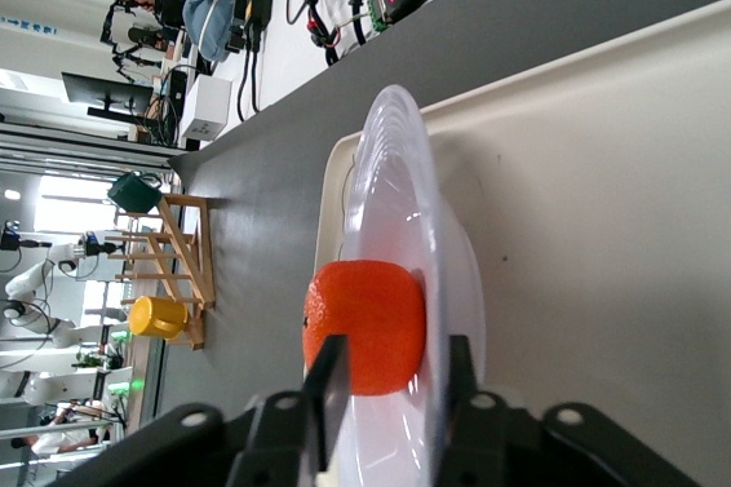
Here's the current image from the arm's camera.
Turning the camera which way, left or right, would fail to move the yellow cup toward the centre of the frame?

right

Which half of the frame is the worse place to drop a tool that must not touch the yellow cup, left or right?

left

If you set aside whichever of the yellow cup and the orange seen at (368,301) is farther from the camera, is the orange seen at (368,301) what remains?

yes

